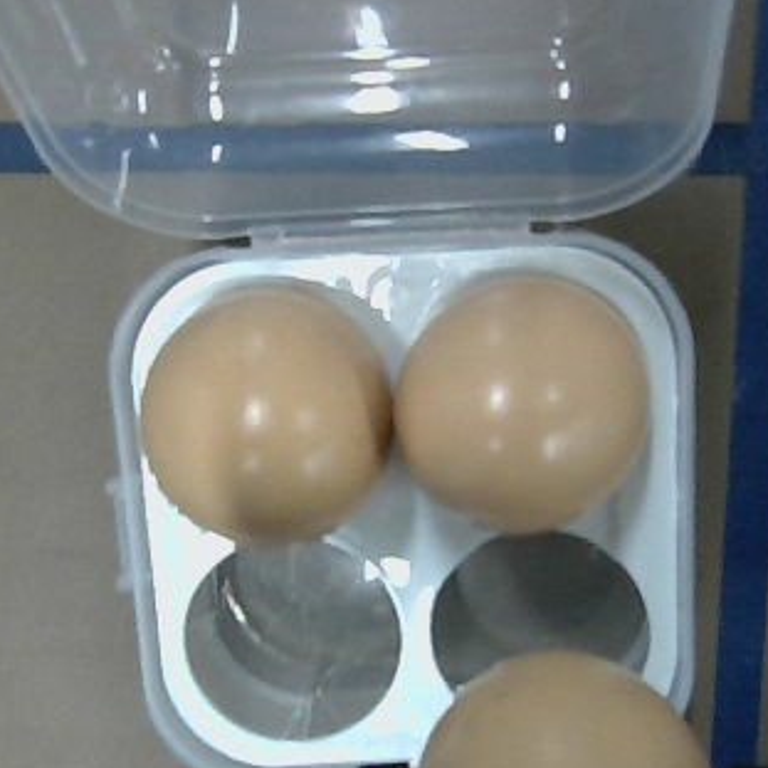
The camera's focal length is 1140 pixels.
Query: I'm curious how wide the brown egg seen at (265, 401) is. Reply in plain English.
Result: My estimate is 3.9cm.
